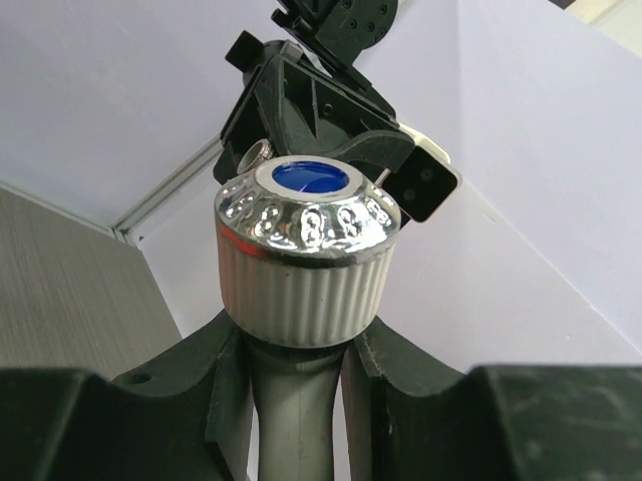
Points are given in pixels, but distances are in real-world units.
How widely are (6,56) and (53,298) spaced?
35.9cm

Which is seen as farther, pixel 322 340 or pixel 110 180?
pixel 110 180

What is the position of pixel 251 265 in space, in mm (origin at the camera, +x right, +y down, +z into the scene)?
(-14, 5, 86)

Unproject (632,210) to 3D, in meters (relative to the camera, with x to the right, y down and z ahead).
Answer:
(0.474, -0.045, 0.672)

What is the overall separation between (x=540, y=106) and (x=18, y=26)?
2.708ft

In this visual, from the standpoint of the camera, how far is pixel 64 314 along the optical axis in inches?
22.63

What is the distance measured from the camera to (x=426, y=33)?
2.900ft

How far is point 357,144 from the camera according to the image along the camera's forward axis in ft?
0.738

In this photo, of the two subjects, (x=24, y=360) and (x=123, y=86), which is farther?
(x=123, y=86)

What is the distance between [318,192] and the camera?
91 millimetres

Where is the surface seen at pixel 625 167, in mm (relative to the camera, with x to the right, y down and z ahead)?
(478, -114, 693)

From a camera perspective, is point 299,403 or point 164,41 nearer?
point 299,403

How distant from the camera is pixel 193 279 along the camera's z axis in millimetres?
871

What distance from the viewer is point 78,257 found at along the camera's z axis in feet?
2.301

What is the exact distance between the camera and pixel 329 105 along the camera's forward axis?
0.778ft

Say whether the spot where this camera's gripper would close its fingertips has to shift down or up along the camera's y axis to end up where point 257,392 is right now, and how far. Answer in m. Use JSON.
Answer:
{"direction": "down", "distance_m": 0.019}

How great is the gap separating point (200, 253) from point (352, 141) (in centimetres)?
71.7

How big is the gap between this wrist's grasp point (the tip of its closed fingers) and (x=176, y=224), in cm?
84.6

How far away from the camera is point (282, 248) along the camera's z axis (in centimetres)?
8.2

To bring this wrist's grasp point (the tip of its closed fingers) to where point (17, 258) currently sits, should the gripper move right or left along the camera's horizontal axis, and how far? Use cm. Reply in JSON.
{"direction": "left", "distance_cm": 40.6}

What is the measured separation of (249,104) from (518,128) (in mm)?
668

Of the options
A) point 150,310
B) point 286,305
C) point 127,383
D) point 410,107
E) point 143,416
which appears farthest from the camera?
point 410,107

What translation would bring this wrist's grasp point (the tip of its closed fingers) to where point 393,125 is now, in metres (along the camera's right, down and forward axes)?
(0.052, -0.089, 0.115)

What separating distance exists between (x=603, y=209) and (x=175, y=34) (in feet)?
2.454

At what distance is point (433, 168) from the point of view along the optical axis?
0.966 ft

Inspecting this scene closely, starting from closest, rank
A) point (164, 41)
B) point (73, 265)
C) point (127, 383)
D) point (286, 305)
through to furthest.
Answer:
point (127, 383) → point (286, 305) → point (73, 265) → point (164, 41)

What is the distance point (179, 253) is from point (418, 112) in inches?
22.06
